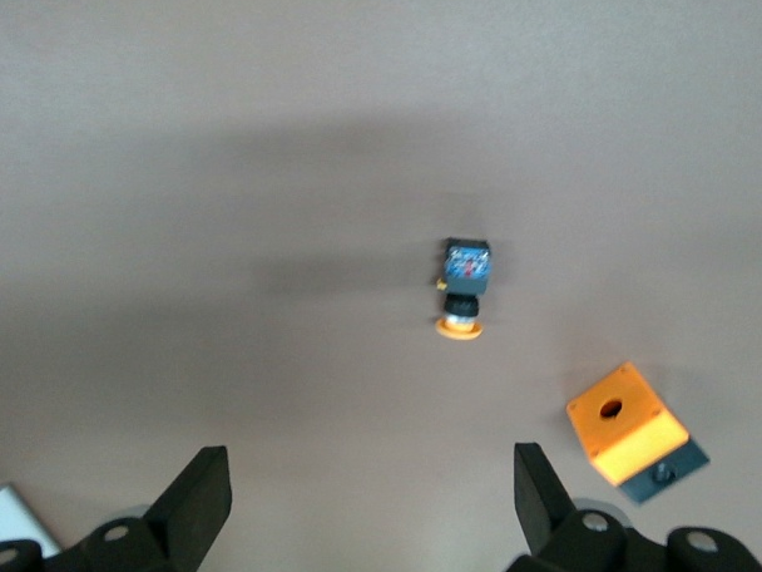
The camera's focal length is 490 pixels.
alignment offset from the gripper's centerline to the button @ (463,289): right: 6.0 cm; up: 2.4 cm
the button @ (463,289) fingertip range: 23.6 cm
